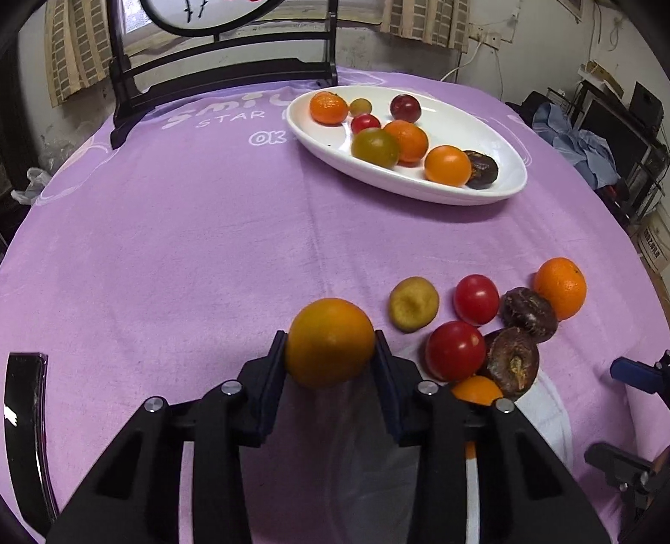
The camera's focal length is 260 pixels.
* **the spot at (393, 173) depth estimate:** 15.6 cm
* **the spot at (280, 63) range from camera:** 30.3 cm
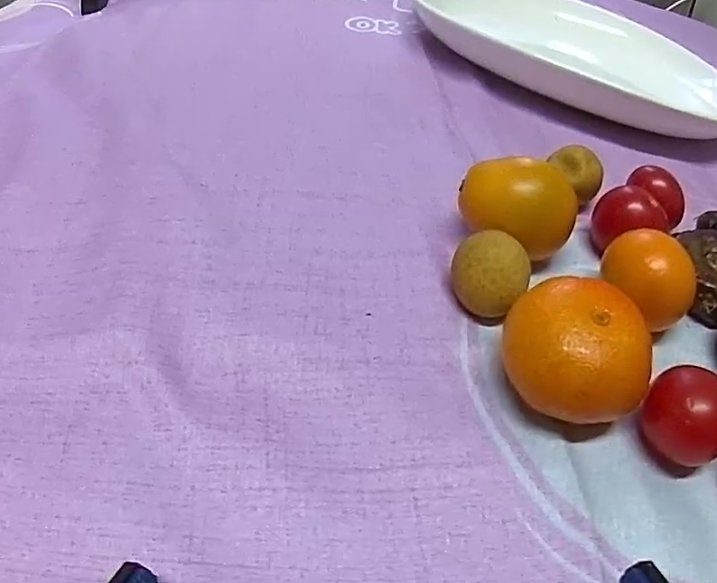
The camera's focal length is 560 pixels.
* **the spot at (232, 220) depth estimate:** 19.4 cm
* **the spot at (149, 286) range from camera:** 16.9 cm
